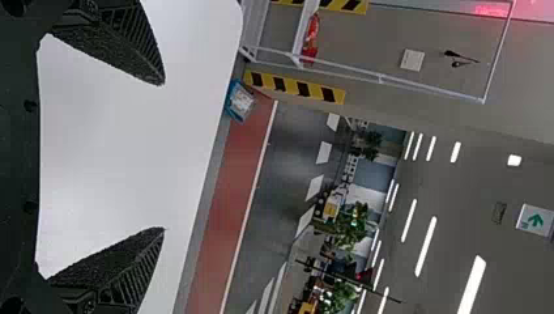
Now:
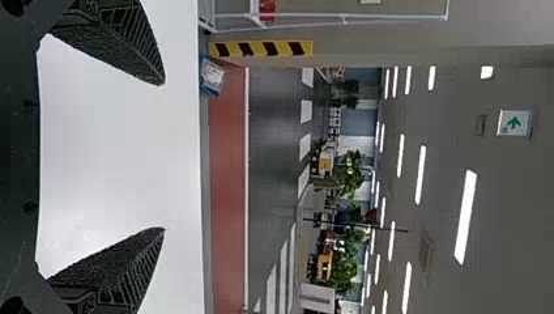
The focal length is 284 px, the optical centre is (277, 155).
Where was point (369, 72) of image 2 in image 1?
[394, 130]
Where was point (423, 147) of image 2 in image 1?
[435, 218]
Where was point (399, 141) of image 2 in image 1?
[410, 205]
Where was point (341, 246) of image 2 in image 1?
[328, 298]
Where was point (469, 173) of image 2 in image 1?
[478, 260]
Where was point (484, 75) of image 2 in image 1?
[511, 162]
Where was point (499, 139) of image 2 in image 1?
[517, 233]
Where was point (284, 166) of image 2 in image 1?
[288, 202]
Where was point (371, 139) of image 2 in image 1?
[383, 195]
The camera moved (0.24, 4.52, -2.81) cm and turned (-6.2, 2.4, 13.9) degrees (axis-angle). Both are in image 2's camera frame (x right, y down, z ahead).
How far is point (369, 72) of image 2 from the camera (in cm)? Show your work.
In image 1: (394, 130)
Lens distortion: small
Corrected for the turn = (394, 130) rotated by (6.2, -2.4, -13.9) degrees = (370, 73)
Shift in x = 370 − 369 = 1 px, too small to triangulate
Estimated depth ≈ 1127.8 cm
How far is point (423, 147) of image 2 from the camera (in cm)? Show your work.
In image 1: (435, 218)
Lens distortion: small
Corrected for the turn = (435, 218) rotated by (6.2, -2.4, -13.9) degrees = (425, 149)
Shift in x = 425 − 423 = 2 px, too small to triangulate
Estimated depth ≈ 577.3 cm
